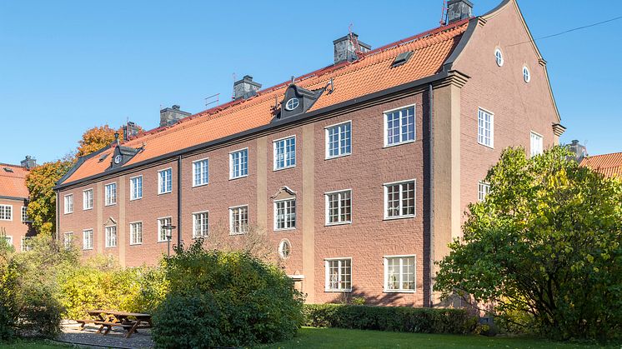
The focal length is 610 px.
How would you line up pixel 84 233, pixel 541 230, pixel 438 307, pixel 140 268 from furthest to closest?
pixel 84 233 → pixel 140 268 → pixel 438 307 → pixel 541 230

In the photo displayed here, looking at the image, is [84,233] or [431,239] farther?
[84,233]

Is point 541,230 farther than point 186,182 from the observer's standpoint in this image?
No

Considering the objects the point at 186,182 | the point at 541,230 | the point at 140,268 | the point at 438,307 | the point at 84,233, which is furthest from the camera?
the point at 84,233

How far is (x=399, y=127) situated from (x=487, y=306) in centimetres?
726

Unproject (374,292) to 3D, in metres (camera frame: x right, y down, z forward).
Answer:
(2.40, 4.46, 22.97)

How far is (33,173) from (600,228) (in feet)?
162

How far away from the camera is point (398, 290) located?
22.2 m

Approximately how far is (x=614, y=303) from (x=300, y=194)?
14.7 metres

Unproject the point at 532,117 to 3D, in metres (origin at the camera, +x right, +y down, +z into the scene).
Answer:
(9.67, -2.48, 26.64)

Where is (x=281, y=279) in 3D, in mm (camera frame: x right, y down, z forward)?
(-849, 3013, 17500)

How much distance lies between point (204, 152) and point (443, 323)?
17.8 meters

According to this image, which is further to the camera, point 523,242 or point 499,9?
point 499,9

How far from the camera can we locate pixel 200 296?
14.6m

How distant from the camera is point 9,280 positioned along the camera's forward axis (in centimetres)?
1623

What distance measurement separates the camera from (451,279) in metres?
16.8

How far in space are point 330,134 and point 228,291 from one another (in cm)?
1195

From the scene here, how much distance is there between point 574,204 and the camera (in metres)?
15.0

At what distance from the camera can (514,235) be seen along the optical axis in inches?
617

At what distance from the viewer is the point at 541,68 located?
28.0 m

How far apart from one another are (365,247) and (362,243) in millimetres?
250

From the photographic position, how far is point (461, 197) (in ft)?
70.8

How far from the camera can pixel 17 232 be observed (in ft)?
186
